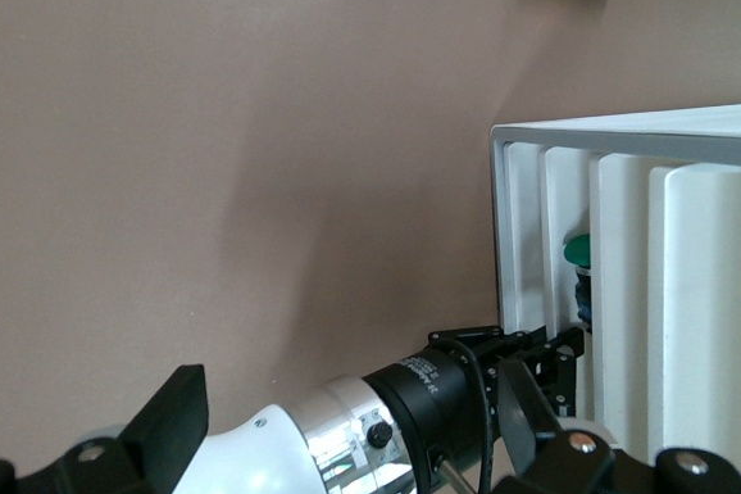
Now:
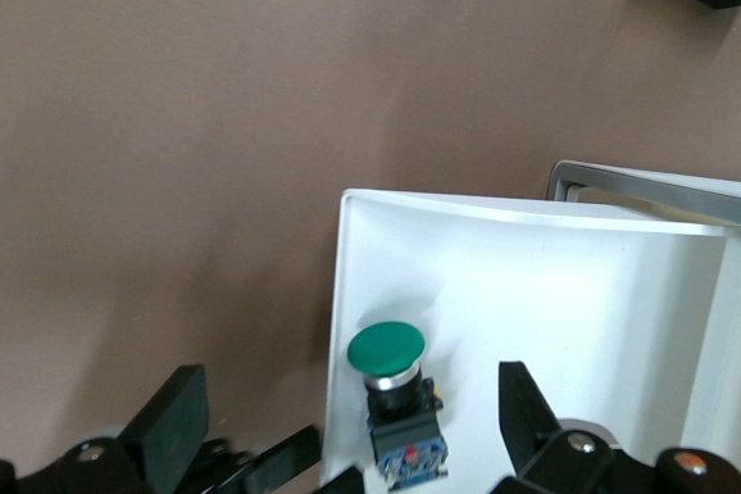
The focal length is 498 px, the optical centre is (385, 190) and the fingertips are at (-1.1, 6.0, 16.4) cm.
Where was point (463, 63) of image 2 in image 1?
[401, 67]
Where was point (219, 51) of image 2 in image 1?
[212, 98]
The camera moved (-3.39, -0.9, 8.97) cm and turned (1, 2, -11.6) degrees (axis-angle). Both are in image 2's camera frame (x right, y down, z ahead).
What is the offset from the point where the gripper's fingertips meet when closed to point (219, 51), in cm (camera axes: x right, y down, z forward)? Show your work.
Same point in image 1: (212, 98)
Lens distortion: small
Corrected for the turn = (212, 98) rotated by (-1, -2, 11.6) degrees = (215, 71)
Shift in y = 71 - 51 = 20 px
Pixels from centre = 71 - 190 = -119 px
Depth = (focal length * move down - pixels from centre * move ahead) / shift = (498 * (-0.9) - (-119) * 8.97) / 20 = (-448.2 - (-1067.43)) / 20 = 619.23 / 20 = 31.0 cm
Right of the camera = (x - centre x) * depth / focal length = (219 - 385) * 31.0 / 498 = -10.3 cm
Down from the camera = (y - centre y) * depth / focal length = (51 - 190) * 31.0 / 498 = -8.7 cm
From the fingertips = (right, down, depth) - fingertips = (-10.3, -8.7, 31.0) - (-1.1, 6.0, 16.4) = (-9.2, -14.7, 14.6) cm
If I closed now, would that point be between the fingertips? no
